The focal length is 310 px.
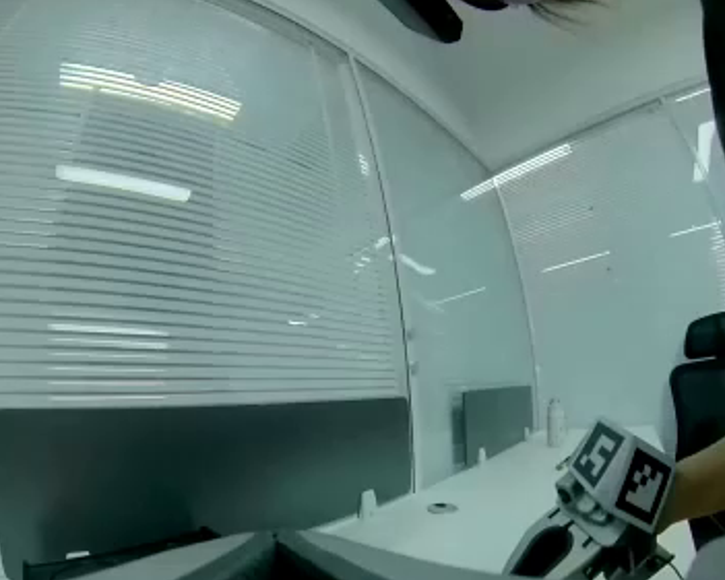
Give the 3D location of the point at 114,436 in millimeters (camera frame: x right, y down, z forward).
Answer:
(-346, 194, 314)

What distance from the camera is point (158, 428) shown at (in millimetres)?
364

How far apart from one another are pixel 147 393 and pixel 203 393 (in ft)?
0.322

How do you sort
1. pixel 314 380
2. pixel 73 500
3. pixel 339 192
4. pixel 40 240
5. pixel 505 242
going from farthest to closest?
pixel 505 242
pixel 339 192
pixel 314 380
pixel 40 240
pixel 73 500

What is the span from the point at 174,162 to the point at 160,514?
0.670 metres

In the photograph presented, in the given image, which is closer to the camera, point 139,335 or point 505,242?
point 139,335

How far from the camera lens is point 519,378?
4.686 feet

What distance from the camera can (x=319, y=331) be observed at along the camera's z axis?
0.693 metres

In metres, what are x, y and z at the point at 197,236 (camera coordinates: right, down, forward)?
(-0.309, -0.117, 0.559)

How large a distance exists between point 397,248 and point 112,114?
80.2 centimetres

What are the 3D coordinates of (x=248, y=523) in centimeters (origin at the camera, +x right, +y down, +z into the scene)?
(-17.9, 39.4, 40.6)

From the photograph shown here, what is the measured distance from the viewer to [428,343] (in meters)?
0.953

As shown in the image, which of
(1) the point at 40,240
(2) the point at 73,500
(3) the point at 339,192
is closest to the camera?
(2) the point at 73,500

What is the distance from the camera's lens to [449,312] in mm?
1088

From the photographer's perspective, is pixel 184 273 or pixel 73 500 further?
pixel 184 273

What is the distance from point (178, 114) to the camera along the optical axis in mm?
619

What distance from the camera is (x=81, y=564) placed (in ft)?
0.589

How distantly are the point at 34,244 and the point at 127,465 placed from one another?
40.1cm

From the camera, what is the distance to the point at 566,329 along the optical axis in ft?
5.018

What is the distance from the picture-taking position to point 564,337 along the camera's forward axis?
1.527 meters

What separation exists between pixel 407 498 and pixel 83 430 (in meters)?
0.735

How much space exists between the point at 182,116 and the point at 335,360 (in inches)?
26.06

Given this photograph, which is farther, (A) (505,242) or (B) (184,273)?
(A) (505,242)
